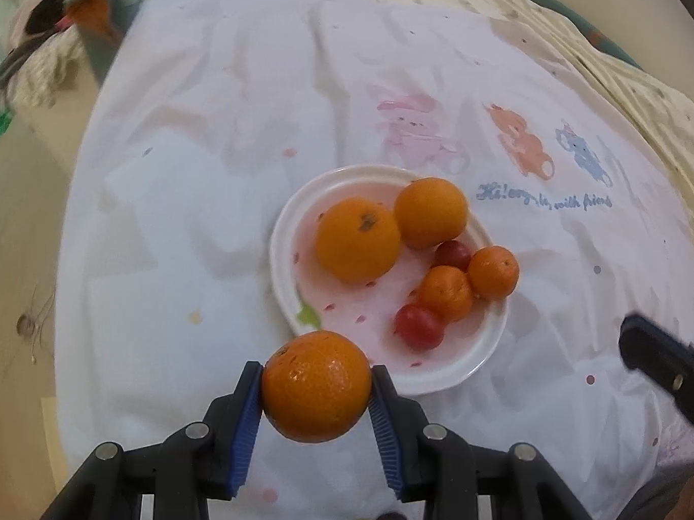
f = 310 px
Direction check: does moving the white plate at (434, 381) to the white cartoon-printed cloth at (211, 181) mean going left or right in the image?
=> Left
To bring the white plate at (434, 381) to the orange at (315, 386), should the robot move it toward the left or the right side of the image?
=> Left
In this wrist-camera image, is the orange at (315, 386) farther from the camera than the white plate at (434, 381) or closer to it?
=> Closer
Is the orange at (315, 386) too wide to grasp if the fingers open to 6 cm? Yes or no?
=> No
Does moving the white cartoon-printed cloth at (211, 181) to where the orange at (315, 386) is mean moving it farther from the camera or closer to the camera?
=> Closer
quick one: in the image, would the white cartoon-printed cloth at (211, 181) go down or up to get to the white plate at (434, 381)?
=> Down
